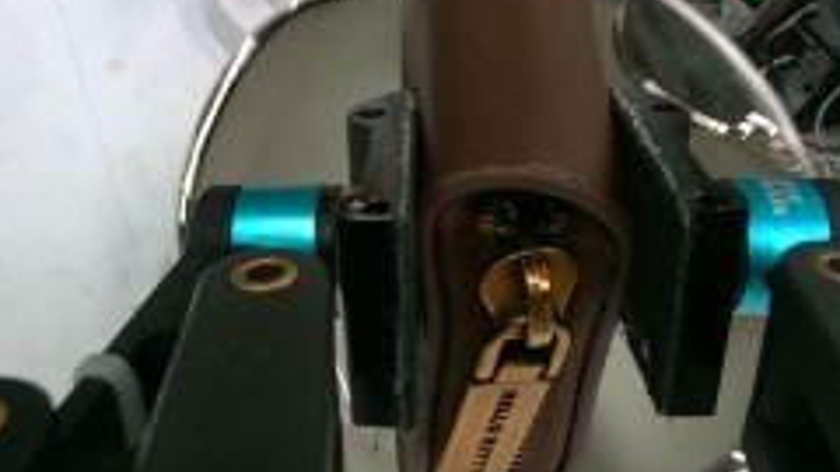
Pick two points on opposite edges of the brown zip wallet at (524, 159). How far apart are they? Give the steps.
Real size: about 2.5 cm
Opposite edges: (420, 158), (613, 160)
Size in the image = sqrt((613 - 420)^2 + (160 - 158)^2) = 193 px
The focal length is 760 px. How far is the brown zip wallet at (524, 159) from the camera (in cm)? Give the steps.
Depth = focal length * real size / size in the image = 760 * 2.5 / 193 = 9.8 cm
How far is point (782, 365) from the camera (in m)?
0.07
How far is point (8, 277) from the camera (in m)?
0.20
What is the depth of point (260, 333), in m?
0.07
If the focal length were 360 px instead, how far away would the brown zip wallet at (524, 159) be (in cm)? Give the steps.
Depth = focal length * real size / size in the image = 360 * 2.5 / 193 = 4.7 cm
